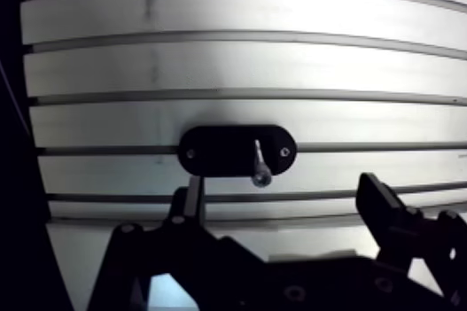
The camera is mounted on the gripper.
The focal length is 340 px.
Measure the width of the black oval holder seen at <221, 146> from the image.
4.5 centimeters.
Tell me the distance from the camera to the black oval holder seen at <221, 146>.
28.8 centimeters.
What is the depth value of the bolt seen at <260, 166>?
26.2 centimeters.
